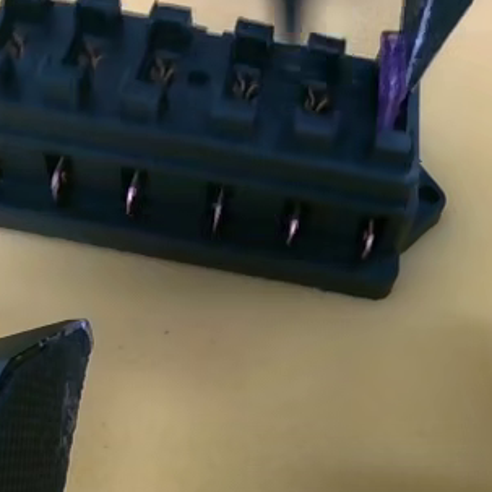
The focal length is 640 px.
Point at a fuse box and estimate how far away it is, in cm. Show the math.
Pixel: (192, 171)
Opposite edges: (174, 259), (217, 34)
Size in pixels = √((217 − 174)² + (259 − 34)²) = 229 px
Actual size ≈ 4.6 cm
Distance = focal length × actual size / size in pixels = 640 × 4.6 / 229 = 12.9 cm
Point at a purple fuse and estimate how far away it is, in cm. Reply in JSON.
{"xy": [392, 80], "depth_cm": 11.4}
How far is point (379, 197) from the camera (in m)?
0.115
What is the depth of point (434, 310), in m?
0.126
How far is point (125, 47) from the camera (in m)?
0.126
